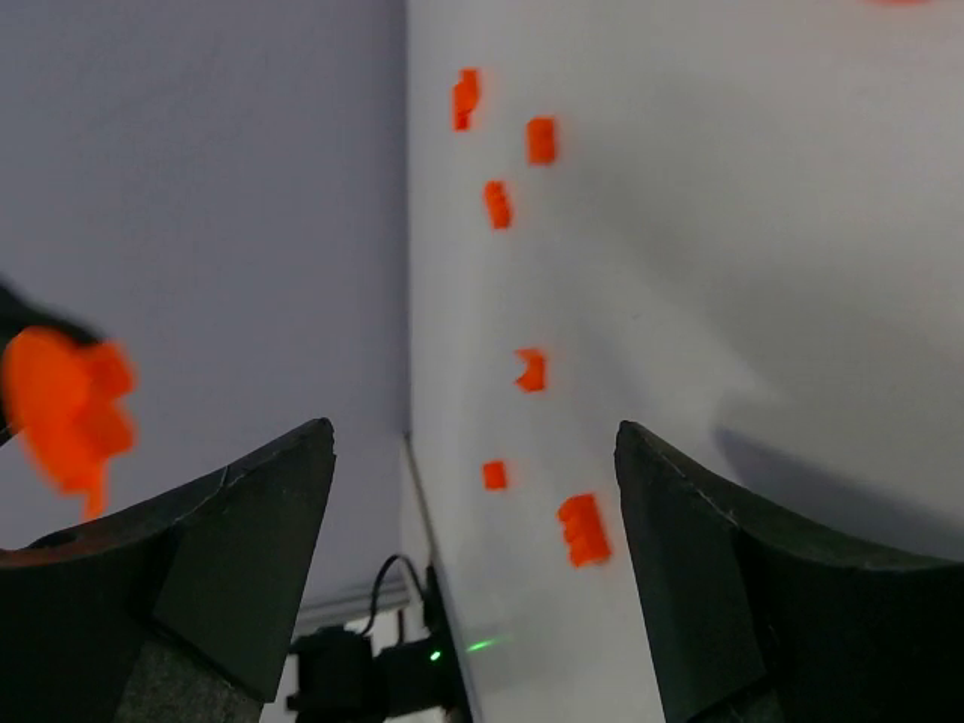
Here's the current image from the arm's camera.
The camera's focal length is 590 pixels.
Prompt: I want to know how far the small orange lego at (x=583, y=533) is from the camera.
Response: 21.7 centimeters.

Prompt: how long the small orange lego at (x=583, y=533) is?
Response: 2.5 centimeters.

